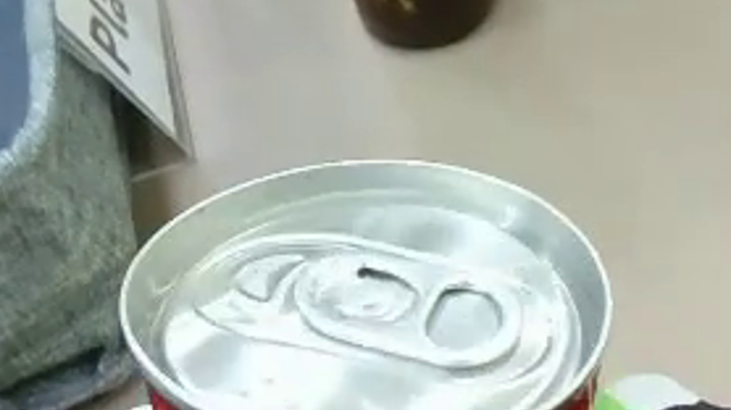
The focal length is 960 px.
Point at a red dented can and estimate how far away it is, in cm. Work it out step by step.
Location: (369, 340)
Opposite edges: (153, 399), (590, 399)
Span in the image = 590 - 153 = 437 px
True span: about 4.8 cm
Distance = focal length * true span / span in the image = 960 * 4.8 / 437 = 10.5 cm
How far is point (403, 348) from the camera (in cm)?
10.2
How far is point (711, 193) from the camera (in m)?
0.287
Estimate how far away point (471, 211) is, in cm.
12.2
